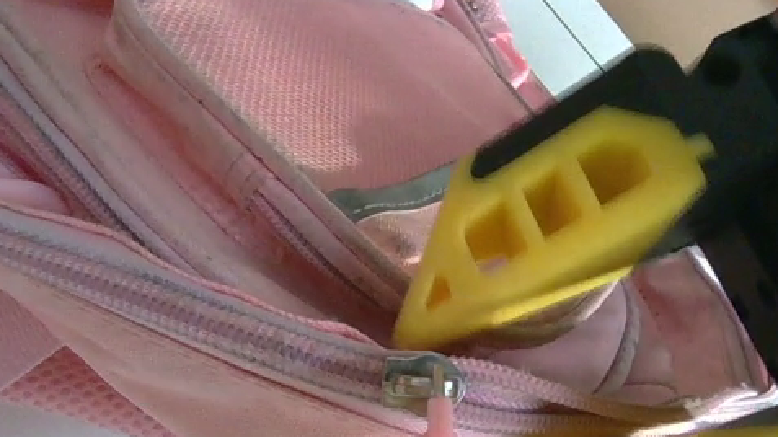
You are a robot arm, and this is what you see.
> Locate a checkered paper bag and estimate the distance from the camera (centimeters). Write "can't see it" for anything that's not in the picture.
can't see it
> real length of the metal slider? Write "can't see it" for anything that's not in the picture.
Roughly 1.3 centimetres
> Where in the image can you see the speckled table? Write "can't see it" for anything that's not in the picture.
can't see it
